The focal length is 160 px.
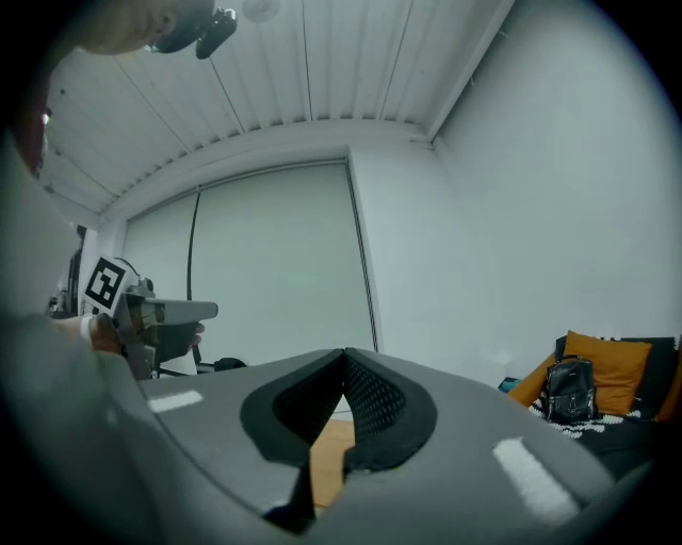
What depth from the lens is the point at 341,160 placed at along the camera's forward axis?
4.829 feet

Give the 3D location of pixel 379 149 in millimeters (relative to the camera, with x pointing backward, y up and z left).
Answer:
(-1335, 1187, -367)

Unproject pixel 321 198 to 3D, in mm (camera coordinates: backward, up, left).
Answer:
(-1430, 680, 199)

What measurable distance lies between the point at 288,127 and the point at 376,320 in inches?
77.96

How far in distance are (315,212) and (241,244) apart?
2.446 feet

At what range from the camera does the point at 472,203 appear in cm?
114.9

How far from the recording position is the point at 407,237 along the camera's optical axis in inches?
46.95

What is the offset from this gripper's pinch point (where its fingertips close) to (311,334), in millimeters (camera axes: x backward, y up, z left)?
(-1135, -470, 242)

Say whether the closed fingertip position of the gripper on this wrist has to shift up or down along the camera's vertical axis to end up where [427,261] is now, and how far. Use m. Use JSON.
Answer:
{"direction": "up", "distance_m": 0.126}

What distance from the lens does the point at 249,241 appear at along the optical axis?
1327 millimetres

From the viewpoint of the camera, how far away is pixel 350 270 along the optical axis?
4.404 feet

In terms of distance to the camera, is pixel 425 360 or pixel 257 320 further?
pixel 257 320

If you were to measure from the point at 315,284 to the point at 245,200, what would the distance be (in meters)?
1.11

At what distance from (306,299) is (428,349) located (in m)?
1.04

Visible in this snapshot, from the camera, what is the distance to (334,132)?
1249 mm

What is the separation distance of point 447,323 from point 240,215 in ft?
6.74

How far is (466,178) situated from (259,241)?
1.98 m

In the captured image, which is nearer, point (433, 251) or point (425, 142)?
point (433, 251)

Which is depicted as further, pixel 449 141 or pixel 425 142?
pixel 425 142

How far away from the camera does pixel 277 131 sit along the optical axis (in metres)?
1.22

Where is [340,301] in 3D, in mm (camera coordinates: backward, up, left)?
(-1298, -256, 16)

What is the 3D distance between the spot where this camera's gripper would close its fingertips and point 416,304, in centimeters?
116.4

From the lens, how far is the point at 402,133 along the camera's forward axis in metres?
1.29

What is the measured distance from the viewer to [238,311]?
1.23 metres

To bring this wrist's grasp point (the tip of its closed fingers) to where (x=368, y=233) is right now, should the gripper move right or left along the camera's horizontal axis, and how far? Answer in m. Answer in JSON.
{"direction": "right", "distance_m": 0.201}
